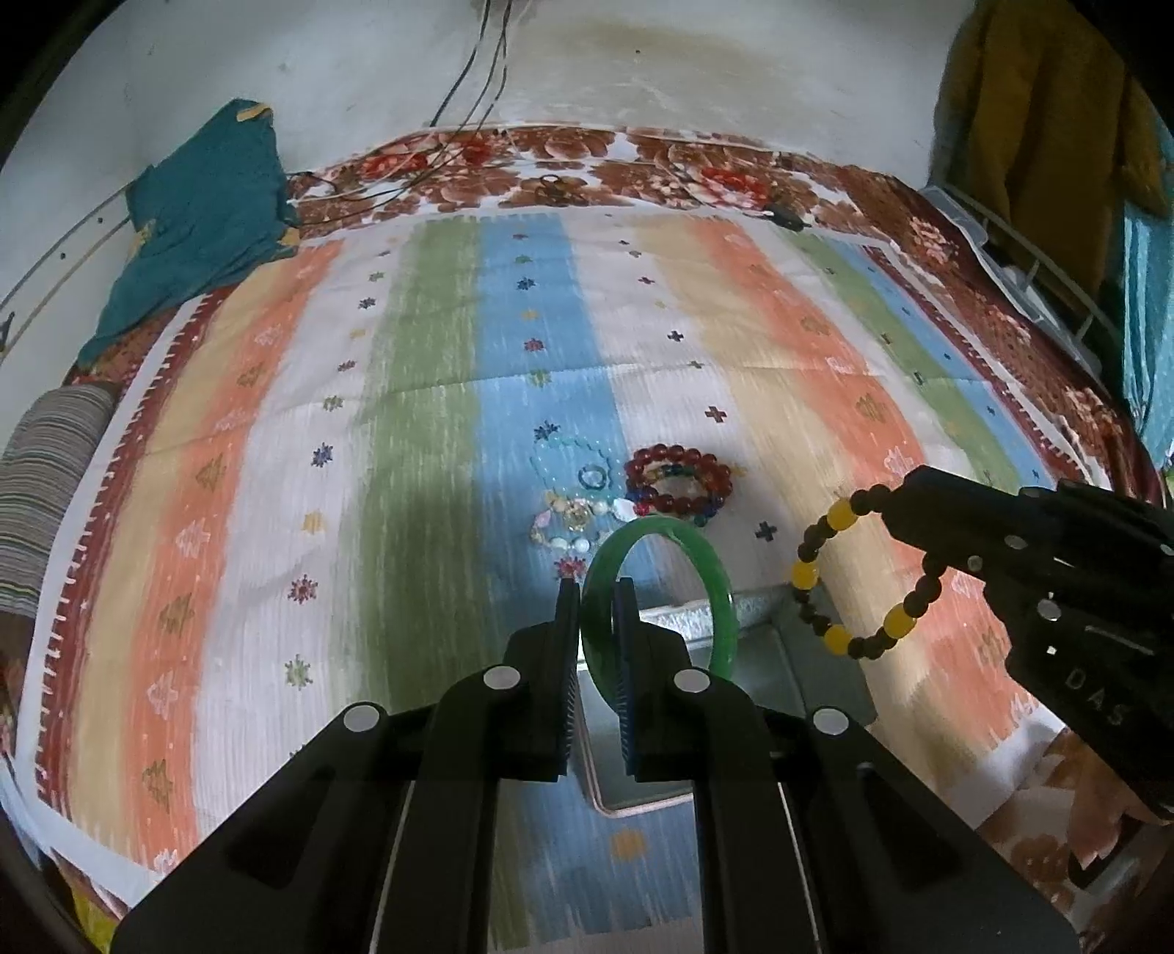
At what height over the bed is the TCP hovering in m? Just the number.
0.138
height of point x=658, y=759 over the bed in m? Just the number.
0.186
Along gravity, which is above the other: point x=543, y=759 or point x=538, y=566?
point x=543, y=759
